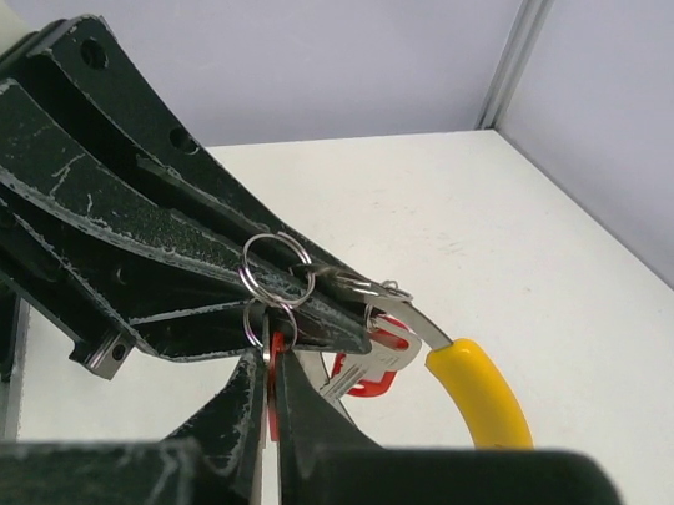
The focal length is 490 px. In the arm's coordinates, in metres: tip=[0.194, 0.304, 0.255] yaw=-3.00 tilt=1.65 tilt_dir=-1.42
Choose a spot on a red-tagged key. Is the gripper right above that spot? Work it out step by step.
Red-tagged key: pixel (275, 385)
Going straight down, the gripper lands at: (271, 360)
Gap right in the picture ≈ 0.000 m
Gap up in the picture ≈ -0.024 m
Picture right, in the arm's axes = (cos(yaw), sin(yaw)) = (cos(-3.00), sin(-3.00)) = (-0.990, -0.141)
Picture up, in the arm's axes = (-sin(yaw), cos(yaw)) = (0.141, -0.990)
Move = gap right · picture right + gap up · picture up = 0.000 · (-0.990, -0.141) + (-0.024) · (0.141, -0.990) = (-0.003, 0.024) m
Target = tip + move = (0.194, 0.304) + (-0.003, 0.024) = (0.191, 0.328) m
Distance to move = √((-0.003)² + 0.024²) = 0.024 m
Lined up (within 0.02 m)? 0.024 ≥ 0.02, so no
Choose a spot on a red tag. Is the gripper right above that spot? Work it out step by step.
Red tag: pixel (376, 387)
Going straight down, the gripper lands at: (271, 360)
Gap right in the picture ≈ 0.036 m
Gap up in the picture ≈ 0.002 m
Picture right, in the arm's axes = (cos(yaw), sin(yaw)) = (cos(-3.00), sin(-3.00)) = (-0.990, -0.141)
Picture up, in the arm's axes = (-sin(yaw), cos(yaw)) = (0.141, -0.990)
Move = gap right · picture right + gap up · picture up = 0.036 · (-0.990, -0.141) + 0.002 · (0.141, -0.990) = (-0.035, -0.007) m
Target = tip + move = (0.194, 0.304) + (-0.035, -0.007) = (0.159, 0.297) m
Distance to move = √((-0.035)² + (-0.007)²) = 0.036 m
Lined up (within 0.02 m)? 0.036 ≥ 0.02, so no
